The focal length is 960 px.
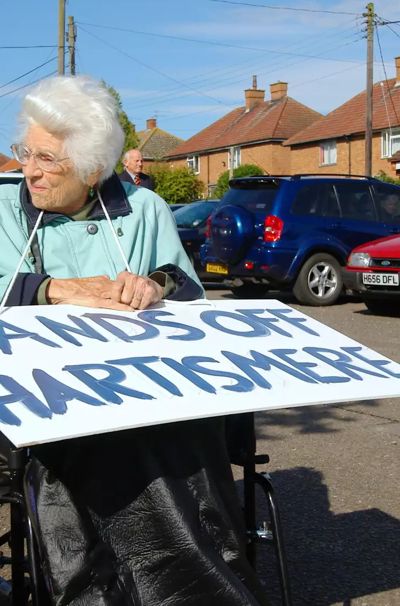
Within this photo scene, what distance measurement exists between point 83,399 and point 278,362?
69cm

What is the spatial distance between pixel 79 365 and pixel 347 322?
9.52 metres

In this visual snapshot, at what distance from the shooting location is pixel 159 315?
9.75 feet

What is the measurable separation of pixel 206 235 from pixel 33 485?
1486 centimetres

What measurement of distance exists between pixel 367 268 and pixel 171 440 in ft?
33.2

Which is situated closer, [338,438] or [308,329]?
[308,329]

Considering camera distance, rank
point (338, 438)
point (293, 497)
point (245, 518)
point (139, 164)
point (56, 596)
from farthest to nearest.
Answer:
point (139, 164) → point (338, 438) → point (293, 497) → point (245, 518) → point (56, 596)

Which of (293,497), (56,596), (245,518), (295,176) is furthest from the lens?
(295,176)

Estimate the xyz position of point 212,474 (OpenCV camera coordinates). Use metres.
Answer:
(0.03, 0.47, 2.64)

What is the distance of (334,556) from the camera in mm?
4020

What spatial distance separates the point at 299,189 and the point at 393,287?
2.67 meters

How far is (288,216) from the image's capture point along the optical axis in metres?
13.9

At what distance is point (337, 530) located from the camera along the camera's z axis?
435 cm

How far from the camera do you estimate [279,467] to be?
17.8 ft

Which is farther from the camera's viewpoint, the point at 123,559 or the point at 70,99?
the point at 70,99

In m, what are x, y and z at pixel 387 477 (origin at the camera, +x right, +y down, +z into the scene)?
(1.01, 0.94, 5.18)

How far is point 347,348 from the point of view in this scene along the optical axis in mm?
3055

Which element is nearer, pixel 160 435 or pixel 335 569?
pixel 160 435

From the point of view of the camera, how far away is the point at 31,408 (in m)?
2.26

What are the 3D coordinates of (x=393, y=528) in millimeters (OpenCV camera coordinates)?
(886, 1032, 4369)

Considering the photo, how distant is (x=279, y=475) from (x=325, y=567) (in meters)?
1.38

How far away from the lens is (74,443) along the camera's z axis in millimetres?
2491

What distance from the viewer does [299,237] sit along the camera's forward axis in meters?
13.9
